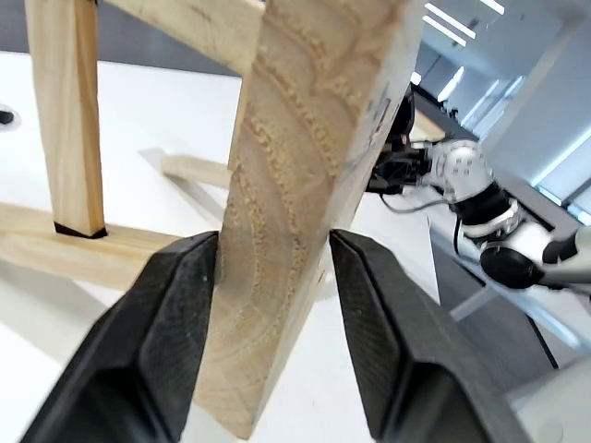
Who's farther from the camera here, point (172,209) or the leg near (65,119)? The farther one is point (172,209).
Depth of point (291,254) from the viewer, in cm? That's 8.9 cm.
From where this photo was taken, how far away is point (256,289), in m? That's 0.098 m.
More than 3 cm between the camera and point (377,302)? yes
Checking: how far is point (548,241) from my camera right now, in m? It's 0.373 m away.
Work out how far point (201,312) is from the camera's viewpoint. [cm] The depth is 8.3 cm.
